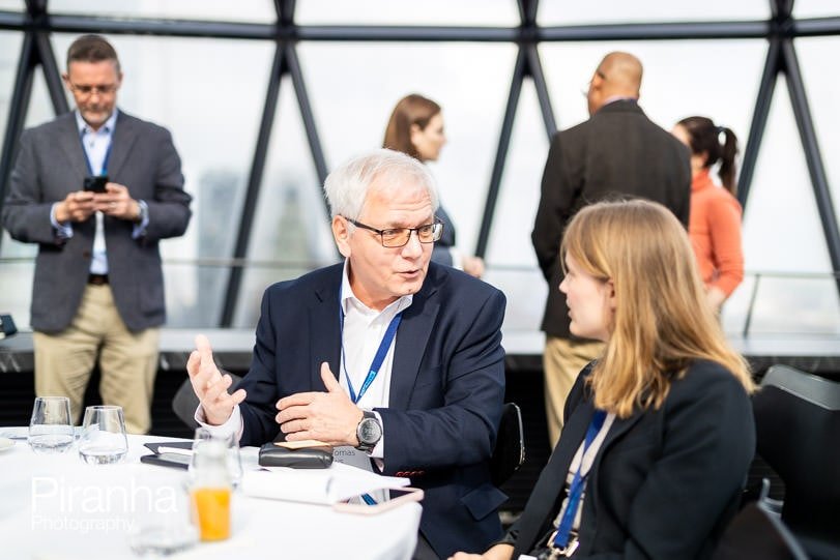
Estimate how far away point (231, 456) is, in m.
1.767
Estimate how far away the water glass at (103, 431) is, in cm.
196.9
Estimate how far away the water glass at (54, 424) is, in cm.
204.9
